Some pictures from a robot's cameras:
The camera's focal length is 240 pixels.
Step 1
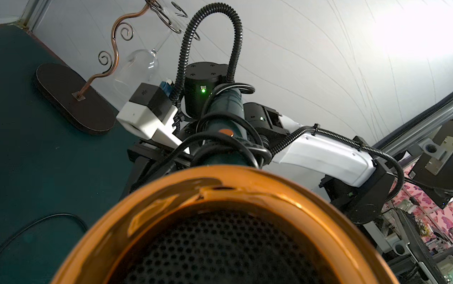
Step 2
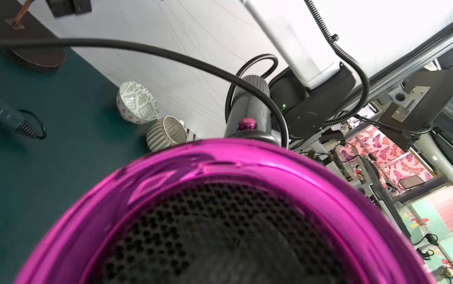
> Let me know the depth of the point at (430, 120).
58.7 centimetres.
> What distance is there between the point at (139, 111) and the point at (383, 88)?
71.1 centimetres.
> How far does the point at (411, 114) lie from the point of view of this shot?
68.0 centimetres.
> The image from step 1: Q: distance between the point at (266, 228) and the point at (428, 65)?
82.9 centimetres.
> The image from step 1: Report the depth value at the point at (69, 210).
45.9 centimetres.
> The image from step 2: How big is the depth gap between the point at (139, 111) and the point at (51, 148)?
17.4 centimetres.
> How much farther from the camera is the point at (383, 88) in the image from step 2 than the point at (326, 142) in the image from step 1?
33.7 centimetres.
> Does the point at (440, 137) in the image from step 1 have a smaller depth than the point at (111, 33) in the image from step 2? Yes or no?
No.
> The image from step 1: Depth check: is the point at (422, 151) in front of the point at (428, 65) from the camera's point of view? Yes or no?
No.
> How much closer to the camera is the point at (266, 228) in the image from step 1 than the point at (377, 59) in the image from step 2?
61.0 centimetres.
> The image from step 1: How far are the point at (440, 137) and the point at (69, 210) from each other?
99.1 centimetres.
